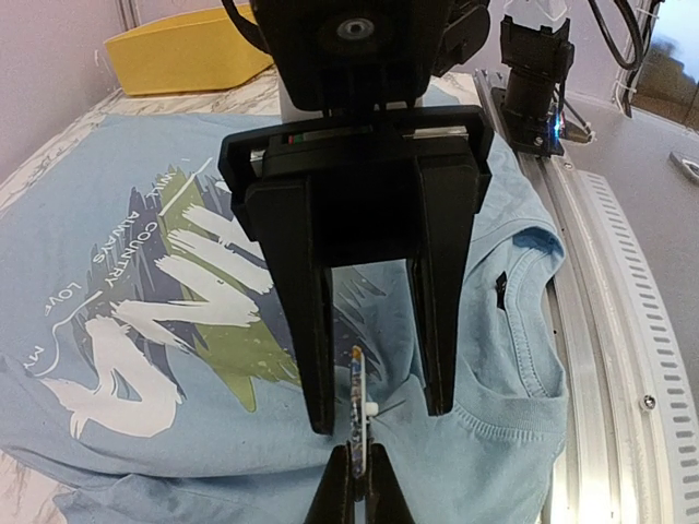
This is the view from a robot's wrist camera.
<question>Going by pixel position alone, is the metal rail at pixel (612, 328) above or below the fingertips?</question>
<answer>Above.</answer>
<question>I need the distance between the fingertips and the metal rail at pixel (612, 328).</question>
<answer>22.0 centimeters.</answer>
